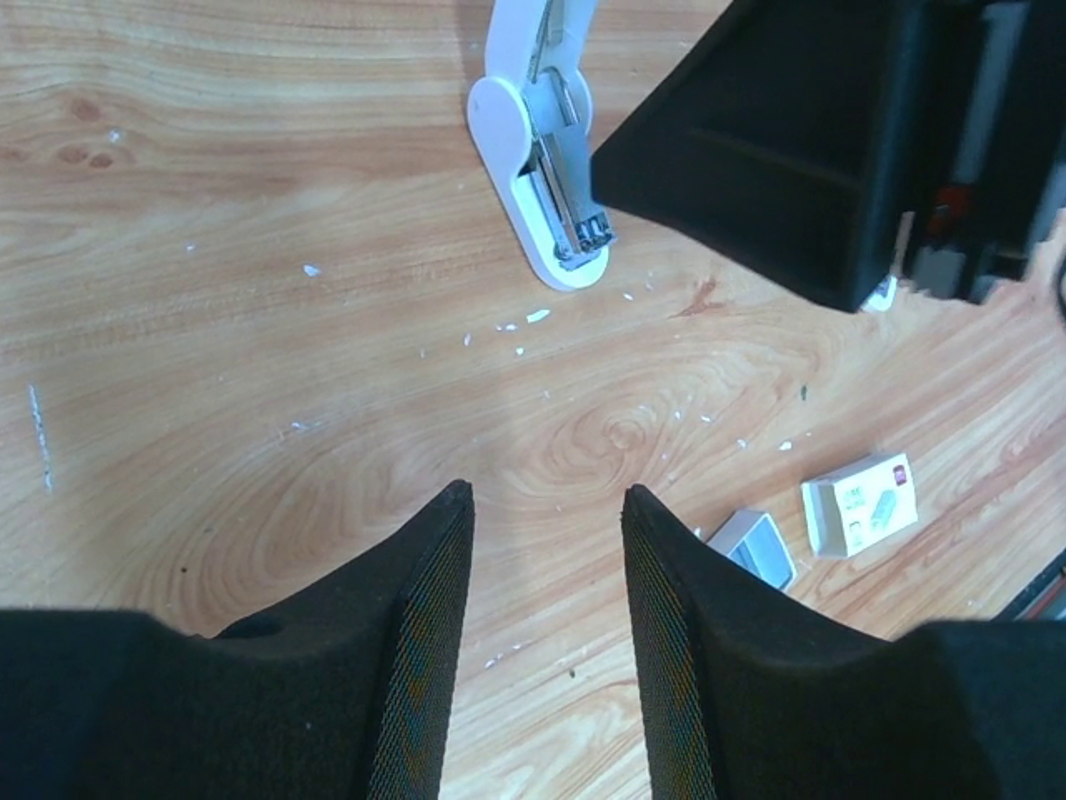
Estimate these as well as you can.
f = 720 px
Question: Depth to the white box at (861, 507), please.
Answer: 28.7 cm.

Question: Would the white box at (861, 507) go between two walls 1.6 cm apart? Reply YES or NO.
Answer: NO.

